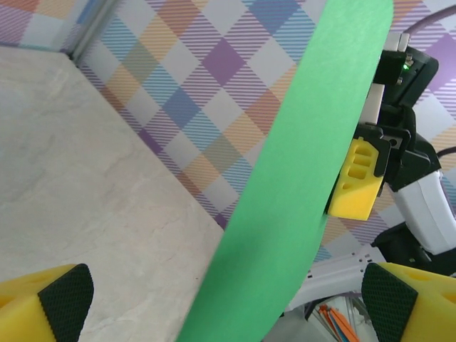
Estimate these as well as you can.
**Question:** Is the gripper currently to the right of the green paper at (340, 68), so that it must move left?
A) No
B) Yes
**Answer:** A)

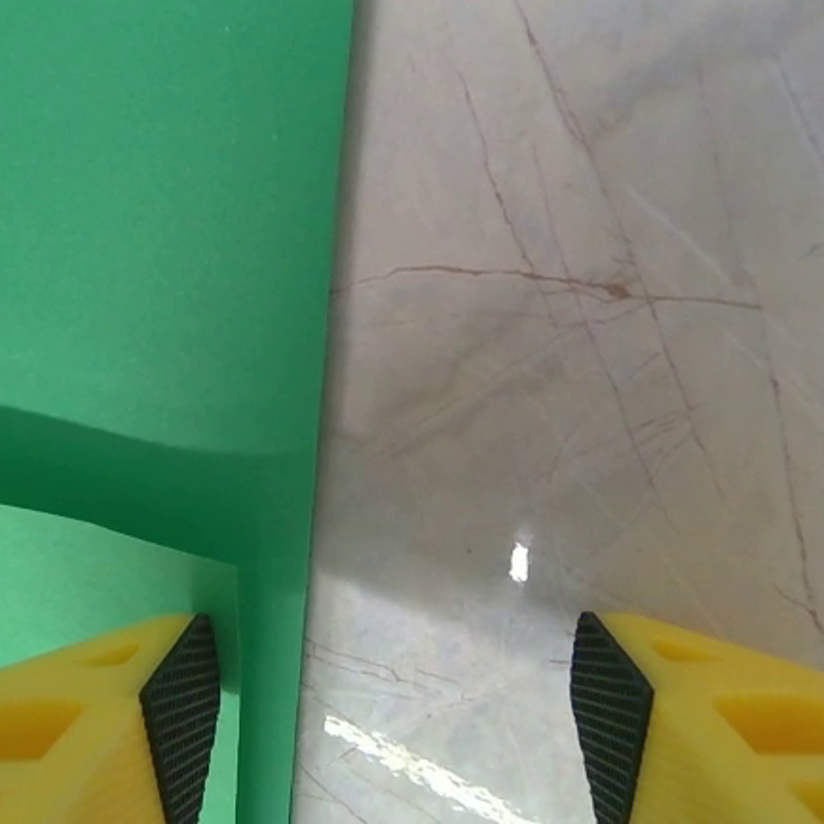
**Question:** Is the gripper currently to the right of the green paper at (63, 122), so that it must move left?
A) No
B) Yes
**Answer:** B)

